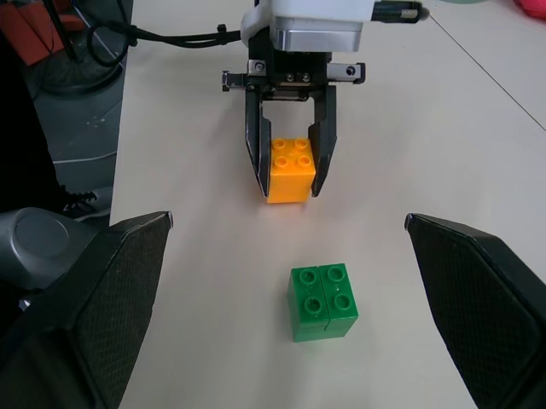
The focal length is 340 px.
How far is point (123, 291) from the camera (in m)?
0.068
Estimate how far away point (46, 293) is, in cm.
5.8
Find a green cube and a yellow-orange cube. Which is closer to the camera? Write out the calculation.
Green cube: pixel (324, 300), depth ~ 17.1 cm
Yellow-orange cube: pixel (291, 167), depth ~ 21.9 cm
Depths: 17.1 < 21.9
Closer: green cube
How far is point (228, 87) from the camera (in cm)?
22.5
